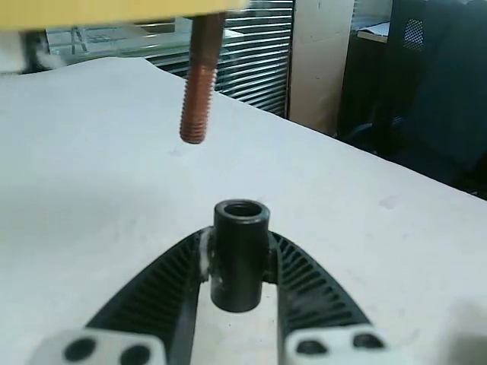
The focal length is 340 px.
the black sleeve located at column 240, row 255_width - 0.023 m
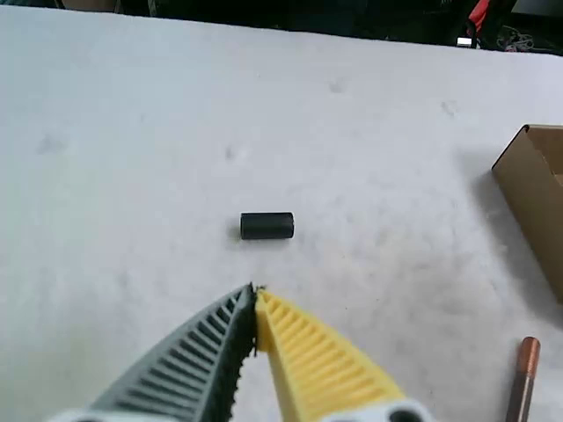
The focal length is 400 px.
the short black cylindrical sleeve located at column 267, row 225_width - 0.018 m
